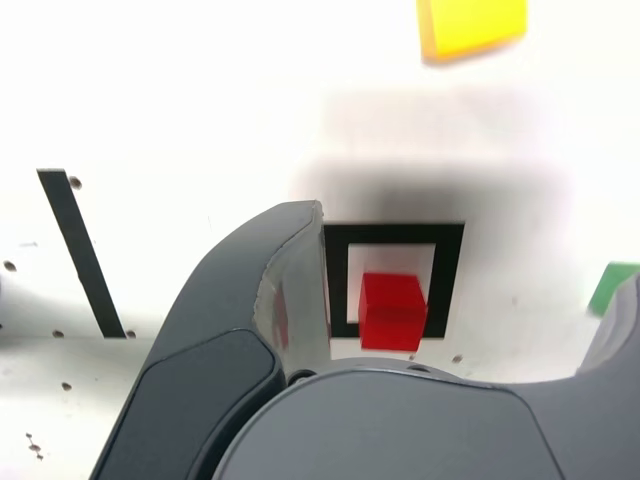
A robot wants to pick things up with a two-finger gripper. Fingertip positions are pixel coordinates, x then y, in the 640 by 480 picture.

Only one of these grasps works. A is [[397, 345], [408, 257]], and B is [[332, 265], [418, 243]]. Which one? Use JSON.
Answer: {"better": "A", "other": "misses"}

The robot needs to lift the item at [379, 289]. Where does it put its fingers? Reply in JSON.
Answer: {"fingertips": [[345, 301], [429, 307]]}

